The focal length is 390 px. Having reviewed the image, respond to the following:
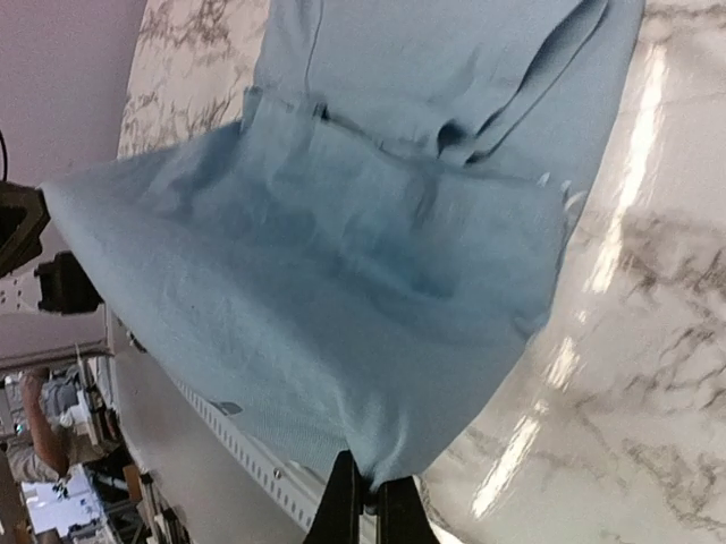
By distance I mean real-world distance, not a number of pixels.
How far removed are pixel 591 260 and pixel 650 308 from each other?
0.116 ft

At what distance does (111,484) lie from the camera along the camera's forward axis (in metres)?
2.608

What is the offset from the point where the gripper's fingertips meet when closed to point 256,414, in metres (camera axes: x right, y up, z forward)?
(-0.036, 0.000, 0.038)

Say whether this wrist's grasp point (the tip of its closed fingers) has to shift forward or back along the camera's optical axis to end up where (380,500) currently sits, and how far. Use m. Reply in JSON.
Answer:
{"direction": "back", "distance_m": 0.023}

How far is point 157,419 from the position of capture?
0.560 meters

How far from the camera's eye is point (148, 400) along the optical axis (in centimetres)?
58.0

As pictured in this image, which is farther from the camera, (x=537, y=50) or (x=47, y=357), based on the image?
(x=47, y=357)

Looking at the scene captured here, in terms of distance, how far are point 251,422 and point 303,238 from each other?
11.0cm

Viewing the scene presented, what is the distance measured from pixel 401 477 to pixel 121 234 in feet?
0.532

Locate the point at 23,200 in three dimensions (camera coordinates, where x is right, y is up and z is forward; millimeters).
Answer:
(-204, 43, 179)

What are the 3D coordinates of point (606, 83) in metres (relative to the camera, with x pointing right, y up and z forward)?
(0.112, 0.083, 0.135)

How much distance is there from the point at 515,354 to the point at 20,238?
11.37 inches

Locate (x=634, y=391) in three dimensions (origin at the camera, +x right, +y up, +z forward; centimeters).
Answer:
(12.8, -5.5, 14.0)

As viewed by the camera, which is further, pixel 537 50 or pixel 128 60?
pixel 128 60

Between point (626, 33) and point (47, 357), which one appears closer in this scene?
point (626, 33)

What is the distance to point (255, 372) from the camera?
0.130m

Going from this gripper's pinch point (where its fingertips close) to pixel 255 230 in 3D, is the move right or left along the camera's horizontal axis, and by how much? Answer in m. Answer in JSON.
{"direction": "left", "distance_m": 0.058}

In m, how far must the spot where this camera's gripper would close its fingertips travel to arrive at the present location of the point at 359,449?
0.011

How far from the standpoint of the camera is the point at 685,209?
12.1 centimetres

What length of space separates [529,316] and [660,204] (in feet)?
0.258

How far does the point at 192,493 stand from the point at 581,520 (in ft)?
1.839

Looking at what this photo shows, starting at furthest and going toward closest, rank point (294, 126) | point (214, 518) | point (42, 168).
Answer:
point (42, 168), point (214, 518), point (294, 126)

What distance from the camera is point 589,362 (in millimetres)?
155

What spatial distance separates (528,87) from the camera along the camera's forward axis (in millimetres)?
157

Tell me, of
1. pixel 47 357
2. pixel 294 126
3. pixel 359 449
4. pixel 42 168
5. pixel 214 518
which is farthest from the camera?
pixel 47 357

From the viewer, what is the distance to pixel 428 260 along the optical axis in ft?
0.598

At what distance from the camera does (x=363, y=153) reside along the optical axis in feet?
0.652
